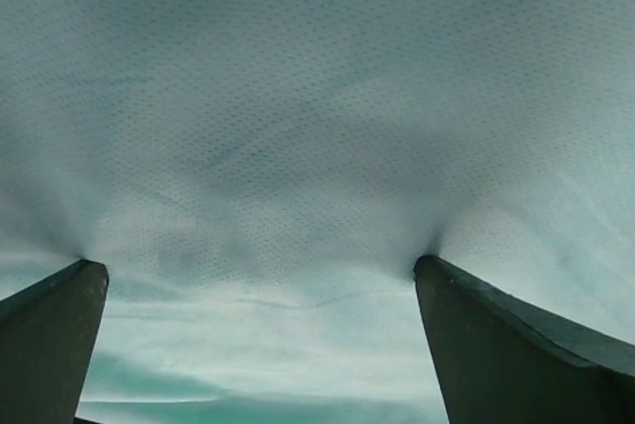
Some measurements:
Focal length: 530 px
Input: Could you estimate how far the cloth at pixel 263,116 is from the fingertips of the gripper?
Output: approx. 5.8 cm
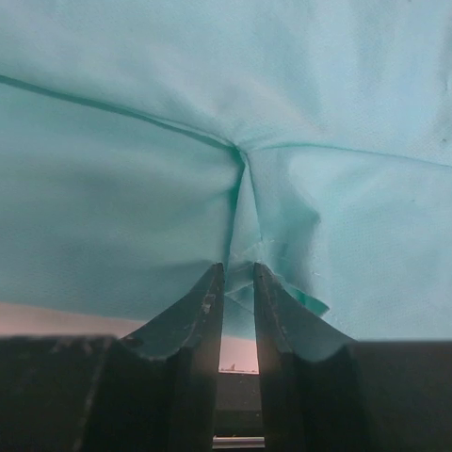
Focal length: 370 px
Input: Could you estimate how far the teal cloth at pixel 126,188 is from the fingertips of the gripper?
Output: approx. 5.6 cm
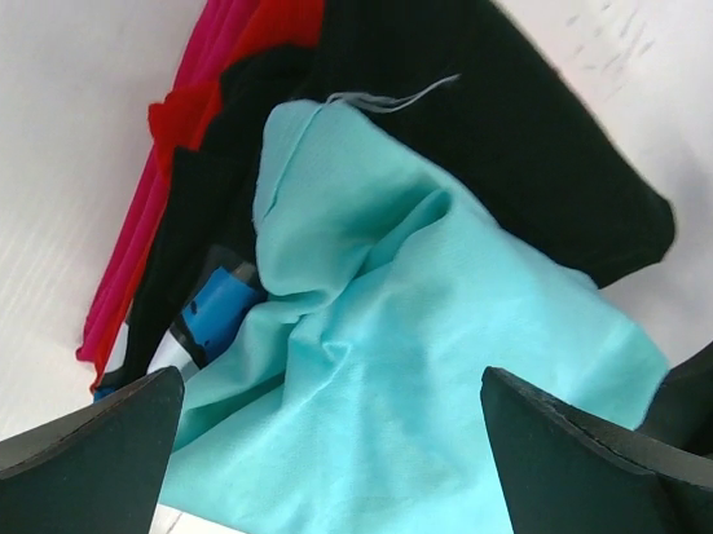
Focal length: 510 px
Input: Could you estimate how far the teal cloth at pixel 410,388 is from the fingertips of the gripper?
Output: approx. 6.1 cm
